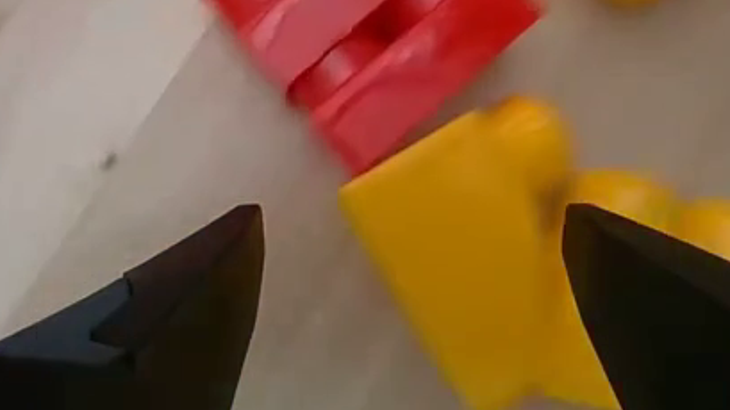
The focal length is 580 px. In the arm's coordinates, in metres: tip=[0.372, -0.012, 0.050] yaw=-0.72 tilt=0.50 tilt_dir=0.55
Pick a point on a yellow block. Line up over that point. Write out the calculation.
Yellow block: at (468, 255)
Spot straight below the gripper: (388, 234)
Offset right in the picture ≈ 0.018 m
Offset up in the picture ≈ -0.005 m
Picture right, in the arm's axes = (cos(yaw), sin(yaw)) = (cos(-0.72), sin(-0.72)) = (0.752, -0.659)
Picture up, in the arm's axes = (-sin(yaw), cos(yaw)) = (0.659, 0.752)
Move = offset right * picture right + offset up * picture up = 0.018 * (0.752, -0.659) + (-0.005) * (0.659, 0.752) = (0.010, -0.016) m
Goal = tip + move = (0.372, -0.012) + (0.010, -0.016) = (0.382, -0.028) m
Length of the move = sqrt(0.010^2 + (-0.016)^2) = 0.019 m
Lined up already (within 0.02 m)? 0.019 < 0.02, so yes
